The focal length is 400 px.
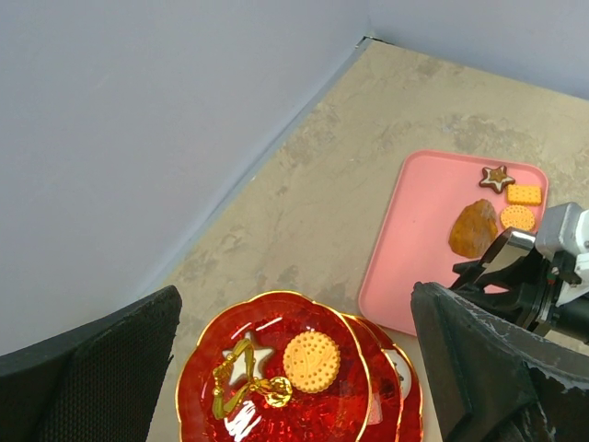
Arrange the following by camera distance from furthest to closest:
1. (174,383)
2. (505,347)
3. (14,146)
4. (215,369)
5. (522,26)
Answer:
(522,26)
(174,383)
(14,146)
(215,369)
(505,347)

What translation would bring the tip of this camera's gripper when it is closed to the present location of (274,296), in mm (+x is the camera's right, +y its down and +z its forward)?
(-20, 40, 200)

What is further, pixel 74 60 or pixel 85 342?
pixel 74 60

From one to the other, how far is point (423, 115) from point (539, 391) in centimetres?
70.0

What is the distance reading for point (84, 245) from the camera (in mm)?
596

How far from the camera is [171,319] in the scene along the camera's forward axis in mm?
142

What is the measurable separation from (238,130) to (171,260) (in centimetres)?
25.8

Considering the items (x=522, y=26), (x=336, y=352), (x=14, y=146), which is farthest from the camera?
(x=522, y=26)

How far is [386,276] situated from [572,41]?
0.493 m

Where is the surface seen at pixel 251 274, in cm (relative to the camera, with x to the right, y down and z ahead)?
(-6.8, 8.7, 64.8)

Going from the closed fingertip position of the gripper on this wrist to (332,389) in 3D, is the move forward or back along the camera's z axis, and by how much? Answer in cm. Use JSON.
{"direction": "forward", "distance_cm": 16.4}

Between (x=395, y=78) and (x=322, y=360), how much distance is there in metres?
0.623

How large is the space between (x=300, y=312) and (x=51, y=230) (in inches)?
15.67

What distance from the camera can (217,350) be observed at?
34.4 cm

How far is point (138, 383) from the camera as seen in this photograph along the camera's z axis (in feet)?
0.383

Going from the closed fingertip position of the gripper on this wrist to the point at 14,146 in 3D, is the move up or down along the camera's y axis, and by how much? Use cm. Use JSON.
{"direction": "up", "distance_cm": 11.2}

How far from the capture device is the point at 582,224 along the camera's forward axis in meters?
0.266

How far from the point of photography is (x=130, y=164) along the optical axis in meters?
0.595

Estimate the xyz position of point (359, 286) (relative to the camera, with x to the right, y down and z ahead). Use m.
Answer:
(0.097, 0.098, 0.583)

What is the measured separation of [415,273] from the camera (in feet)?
1.856

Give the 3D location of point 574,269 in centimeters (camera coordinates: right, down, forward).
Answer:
(20.0, 3.5, 26.6)

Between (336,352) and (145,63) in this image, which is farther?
(145,63)

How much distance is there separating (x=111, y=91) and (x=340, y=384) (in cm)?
46.4

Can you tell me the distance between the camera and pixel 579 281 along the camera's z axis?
27.0 centimetres

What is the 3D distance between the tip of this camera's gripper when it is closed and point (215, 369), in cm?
22.5

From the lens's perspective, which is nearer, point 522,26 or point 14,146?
point 14,146

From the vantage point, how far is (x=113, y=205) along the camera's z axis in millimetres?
604
